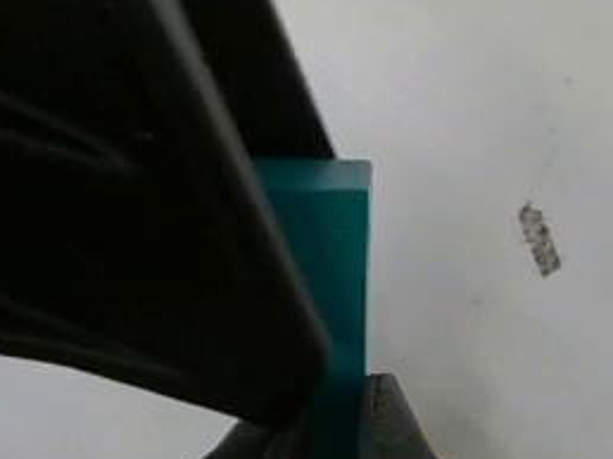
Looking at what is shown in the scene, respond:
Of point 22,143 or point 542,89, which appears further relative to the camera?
point 542,89

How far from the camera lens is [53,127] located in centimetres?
9.0

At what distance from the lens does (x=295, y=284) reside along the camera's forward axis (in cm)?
10.6

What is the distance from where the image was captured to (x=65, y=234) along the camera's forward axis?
0.096 meters

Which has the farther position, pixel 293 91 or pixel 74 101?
pixel 293 91

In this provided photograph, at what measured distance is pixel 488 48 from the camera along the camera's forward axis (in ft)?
1.340

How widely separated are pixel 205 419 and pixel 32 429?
0.253 feet

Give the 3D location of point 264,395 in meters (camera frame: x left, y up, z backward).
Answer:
(0.005, -0.020, -0.111)

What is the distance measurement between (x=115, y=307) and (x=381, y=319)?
0.962 feet

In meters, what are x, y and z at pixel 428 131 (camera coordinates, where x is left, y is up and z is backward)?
(-0.053, 0.042, -0.404)

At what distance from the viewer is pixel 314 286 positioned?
138mm

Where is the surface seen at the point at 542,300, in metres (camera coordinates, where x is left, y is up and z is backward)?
(-0.097, -0.029, -0.377)

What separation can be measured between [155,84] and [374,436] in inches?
1.96

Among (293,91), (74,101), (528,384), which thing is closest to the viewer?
(74,101)

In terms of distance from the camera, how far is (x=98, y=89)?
0.293 ft

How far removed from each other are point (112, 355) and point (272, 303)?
0.060 feet

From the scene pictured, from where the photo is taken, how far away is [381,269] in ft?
1.290

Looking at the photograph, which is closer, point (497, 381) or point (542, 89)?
point (497, 381)

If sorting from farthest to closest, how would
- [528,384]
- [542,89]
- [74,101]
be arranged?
[542,89] > [528,384] > [74,101]

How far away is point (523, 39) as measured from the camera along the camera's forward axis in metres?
0.406

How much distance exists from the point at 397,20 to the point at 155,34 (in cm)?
34.6

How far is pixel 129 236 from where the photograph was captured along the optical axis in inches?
3.82

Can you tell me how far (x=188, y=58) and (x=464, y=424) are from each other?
1.001ft
